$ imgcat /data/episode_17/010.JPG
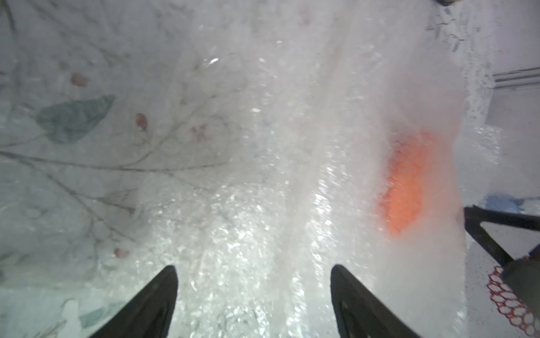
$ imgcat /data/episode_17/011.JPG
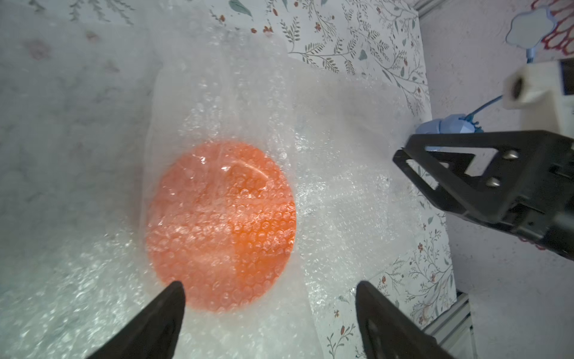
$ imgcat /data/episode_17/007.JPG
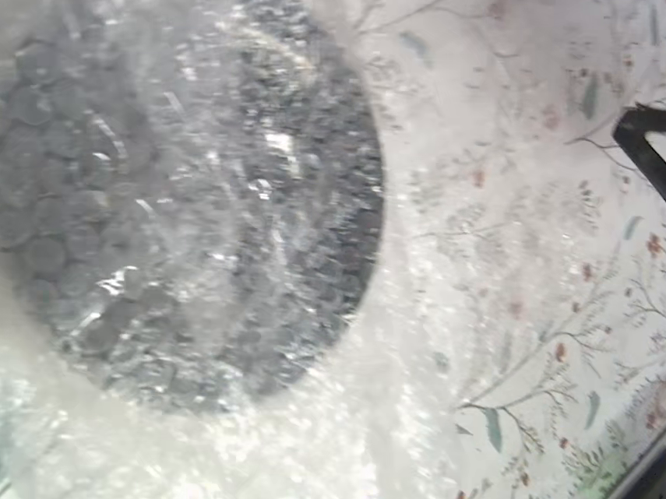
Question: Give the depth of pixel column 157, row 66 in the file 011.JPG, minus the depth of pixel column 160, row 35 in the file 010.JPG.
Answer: 90 mm

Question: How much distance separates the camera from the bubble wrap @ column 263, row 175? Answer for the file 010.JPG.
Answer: 151 mm

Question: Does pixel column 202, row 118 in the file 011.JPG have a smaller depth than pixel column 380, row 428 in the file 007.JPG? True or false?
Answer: true

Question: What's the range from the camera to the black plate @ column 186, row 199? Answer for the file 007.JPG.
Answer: 186 mm

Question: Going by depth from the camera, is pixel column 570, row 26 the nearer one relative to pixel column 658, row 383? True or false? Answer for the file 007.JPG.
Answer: true

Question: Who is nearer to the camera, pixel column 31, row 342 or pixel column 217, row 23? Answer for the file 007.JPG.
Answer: pixel column 31, row 342

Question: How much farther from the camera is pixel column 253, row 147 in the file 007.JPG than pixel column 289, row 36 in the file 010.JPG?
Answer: 53 mm

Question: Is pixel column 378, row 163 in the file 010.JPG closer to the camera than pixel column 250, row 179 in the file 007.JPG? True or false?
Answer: false

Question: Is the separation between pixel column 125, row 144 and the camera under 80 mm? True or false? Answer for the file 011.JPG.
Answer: false

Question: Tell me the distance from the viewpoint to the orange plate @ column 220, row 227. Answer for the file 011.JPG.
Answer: 194 mm

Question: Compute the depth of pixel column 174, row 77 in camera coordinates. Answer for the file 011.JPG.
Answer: 201 mm

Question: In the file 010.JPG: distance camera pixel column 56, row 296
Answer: 96 mm

